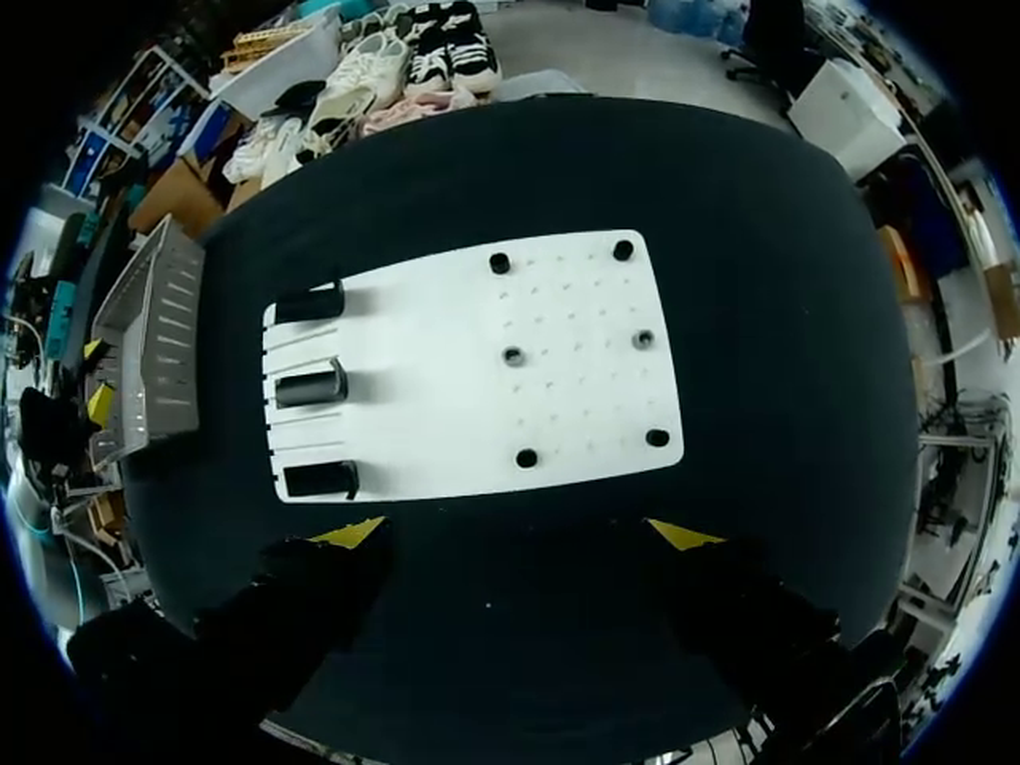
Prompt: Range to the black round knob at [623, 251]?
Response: 19.1 centimeters

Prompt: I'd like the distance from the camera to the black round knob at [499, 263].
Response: 19.7 centimeters

